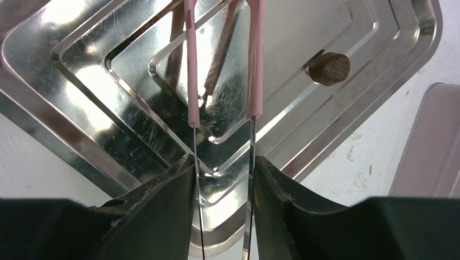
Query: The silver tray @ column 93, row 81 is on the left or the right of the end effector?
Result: Left.
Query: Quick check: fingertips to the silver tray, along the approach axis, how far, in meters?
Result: 0.052 m.
